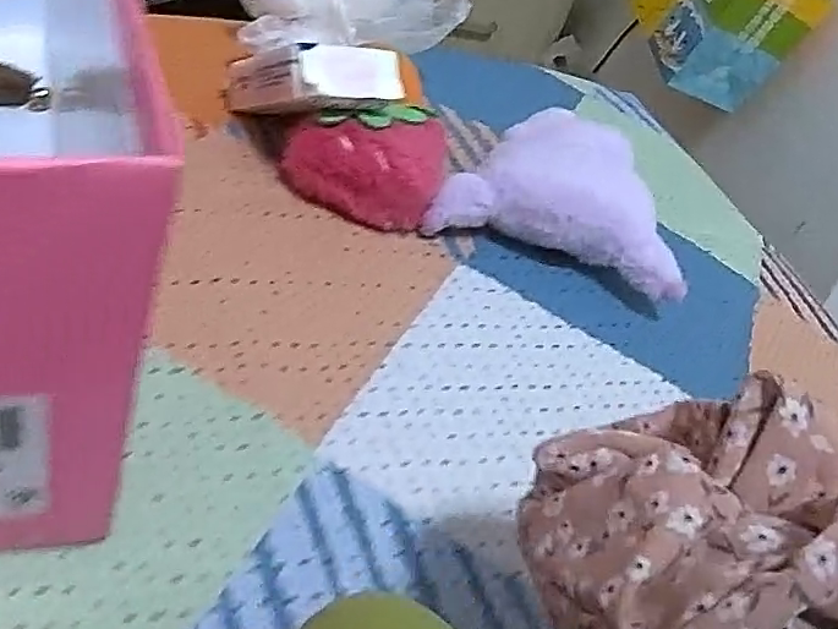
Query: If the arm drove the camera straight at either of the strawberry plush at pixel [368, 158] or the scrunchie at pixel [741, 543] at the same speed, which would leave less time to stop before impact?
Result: The scrunchie
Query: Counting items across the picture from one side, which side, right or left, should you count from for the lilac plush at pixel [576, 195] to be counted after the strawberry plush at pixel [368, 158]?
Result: Left
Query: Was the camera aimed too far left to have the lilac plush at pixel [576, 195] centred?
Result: Yes
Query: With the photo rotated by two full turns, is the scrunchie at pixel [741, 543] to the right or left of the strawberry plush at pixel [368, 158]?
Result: Right
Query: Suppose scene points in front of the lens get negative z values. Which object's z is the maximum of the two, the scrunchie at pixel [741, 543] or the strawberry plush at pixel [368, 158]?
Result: The scrunchie
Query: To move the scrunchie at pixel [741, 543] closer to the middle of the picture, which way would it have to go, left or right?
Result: Left
